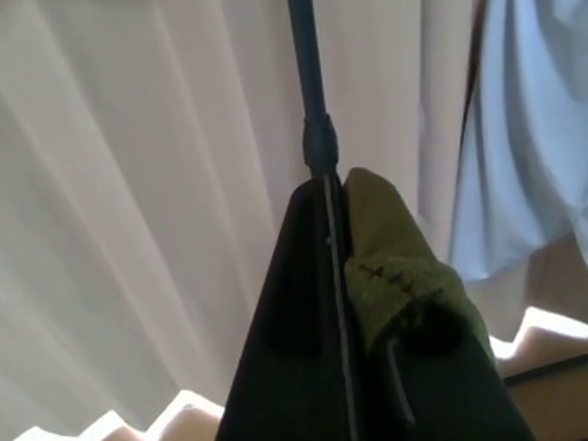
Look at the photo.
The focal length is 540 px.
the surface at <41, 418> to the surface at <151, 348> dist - 30.2 centimetres
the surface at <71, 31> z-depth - 54.9 centimetres
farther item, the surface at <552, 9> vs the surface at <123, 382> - the surface at <123, 382>
